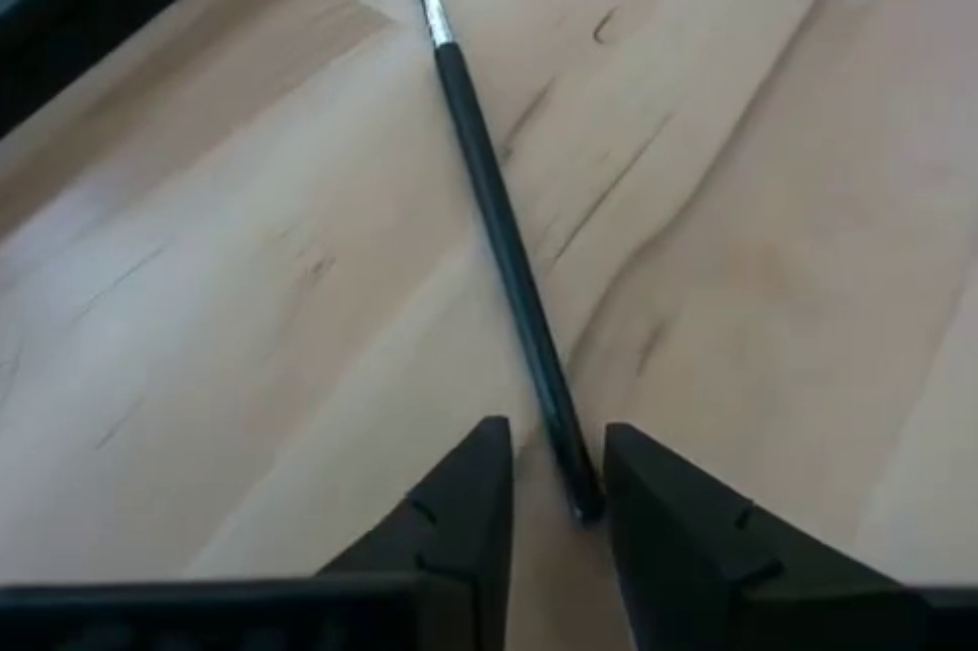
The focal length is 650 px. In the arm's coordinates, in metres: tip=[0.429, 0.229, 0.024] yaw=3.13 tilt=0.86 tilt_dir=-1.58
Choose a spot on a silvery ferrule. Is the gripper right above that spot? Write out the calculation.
Silvery ferrule: pixel (440, 15)
Going straight down, the gripper lands at: (564, 454)
Error right in the picture: about -0.026 m
Error up in the picture: about 0.104 m
Picture right, in the arm's axes = (cos(yaw), sin(yaw)) = (cos(3.13), sin(3.13)) = (-1.000, 0.012)
Picture up, in the arm's axes = (-sin(yaw), cos(yaw)) = (-0.012, -1.000)
Move = error right * picture right + error up * picture up = -0.026 * (-1.000, 0.012) + 0.104 * (-0.012, -1.000) = (0.025, -0.104) m
Goal = tip + move = (0.429, 0.229) + (0.025, -0.104) = (0.454, 0.125) m
Distance to move = sqrt(0.025^2 + (-0.104)^2) = 0.107 m
Lined up (within 0.02 m)? 0.107 >= 0.02, so no
